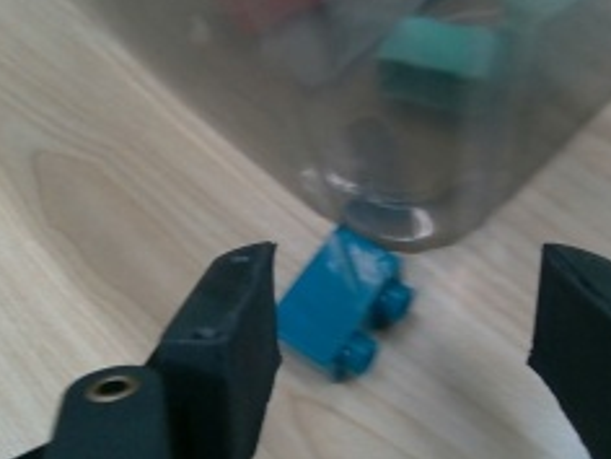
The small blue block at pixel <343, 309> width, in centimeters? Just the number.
2.4
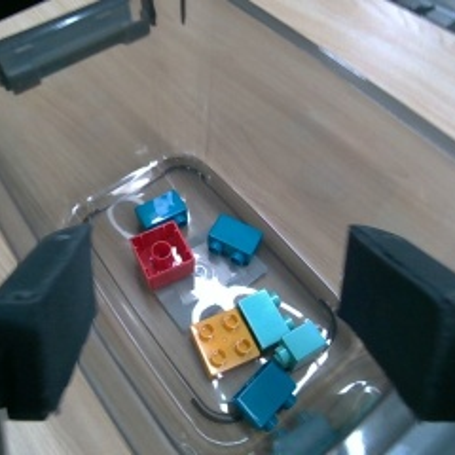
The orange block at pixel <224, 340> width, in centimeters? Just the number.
3.0
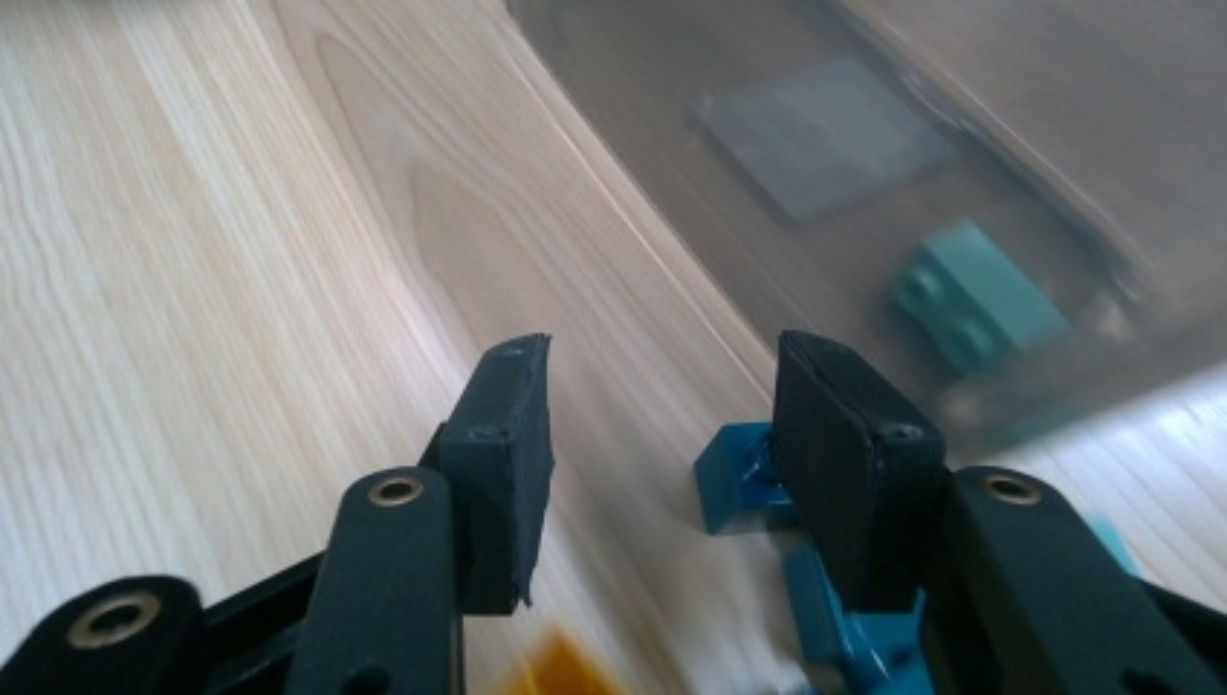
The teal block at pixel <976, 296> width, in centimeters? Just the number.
3.1
